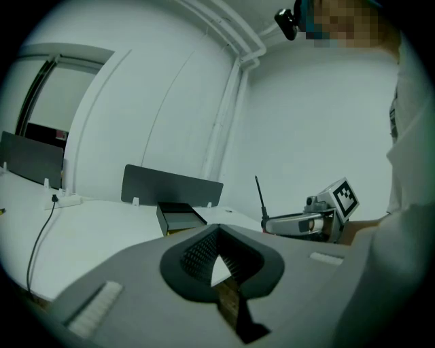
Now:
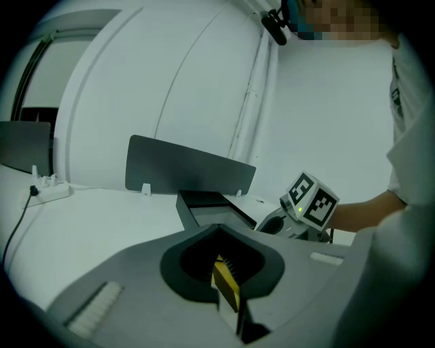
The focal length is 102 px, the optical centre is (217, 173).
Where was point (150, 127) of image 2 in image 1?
[139, 156]
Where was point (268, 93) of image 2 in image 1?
[234, 121]
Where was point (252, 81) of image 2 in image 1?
[219, 114]
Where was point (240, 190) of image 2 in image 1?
[210, 202]
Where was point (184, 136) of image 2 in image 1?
[164, 162]
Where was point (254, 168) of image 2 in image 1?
[222, 184]
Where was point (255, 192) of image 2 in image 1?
[225, 203]
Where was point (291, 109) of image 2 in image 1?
[255, 132]
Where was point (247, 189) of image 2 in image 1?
[217, 202]
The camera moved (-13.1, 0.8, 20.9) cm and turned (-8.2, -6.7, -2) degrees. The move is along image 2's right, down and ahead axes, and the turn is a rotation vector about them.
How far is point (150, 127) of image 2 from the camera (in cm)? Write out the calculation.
Same point in image 1: (139, 156)
Lens distortion: too large to triangulate
Depth ≈ 44.0 cm
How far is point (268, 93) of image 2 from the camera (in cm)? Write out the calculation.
Same point in image 1: (234, 121)
Lens distortion: too large to triangulate
Depth ≈ 75.7 cm
